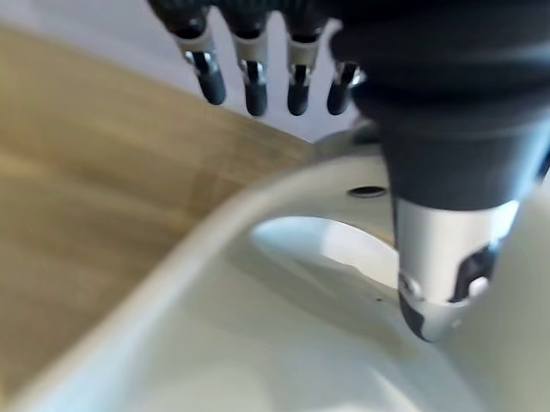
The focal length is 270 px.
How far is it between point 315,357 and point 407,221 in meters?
0.12

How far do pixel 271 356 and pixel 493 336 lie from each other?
12.9cm

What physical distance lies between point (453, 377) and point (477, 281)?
0.361 ft

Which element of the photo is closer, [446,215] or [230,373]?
[446,215]

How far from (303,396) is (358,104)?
156 mm

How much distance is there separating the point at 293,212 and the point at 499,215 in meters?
0.12

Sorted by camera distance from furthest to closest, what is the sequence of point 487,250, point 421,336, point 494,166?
1. point 421,336
2. point 487,250
3. point 494,166

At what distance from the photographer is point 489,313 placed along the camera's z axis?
15.6 cm

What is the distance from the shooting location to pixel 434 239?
7.8 cm

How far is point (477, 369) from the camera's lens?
0.520ft

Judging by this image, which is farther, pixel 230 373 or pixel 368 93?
pixel 230 373

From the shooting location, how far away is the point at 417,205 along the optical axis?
73 mm

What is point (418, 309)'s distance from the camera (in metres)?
0.11

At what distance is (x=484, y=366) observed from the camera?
0.513ft

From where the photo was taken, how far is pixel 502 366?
0.15 meters

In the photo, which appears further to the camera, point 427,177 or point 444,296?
point 444,296

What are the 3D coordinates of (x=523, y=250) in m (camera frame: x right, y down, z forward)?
(0.129, 0.015, 0.143)

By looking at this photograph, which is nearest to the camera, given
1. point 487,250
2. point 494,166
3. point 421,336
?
point 494,166

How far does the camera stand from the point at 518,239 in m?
0.14

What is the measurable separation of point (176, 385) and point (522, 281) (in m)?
0.20

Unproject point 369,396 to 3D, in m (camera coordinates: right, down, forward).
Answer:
(0.052, 0.104, 0.160)

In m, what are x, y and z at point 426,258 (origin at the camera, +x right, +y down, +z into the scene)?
(0.047, 0.012, 0.087)

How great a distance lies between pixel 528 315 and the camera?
0.14 metres
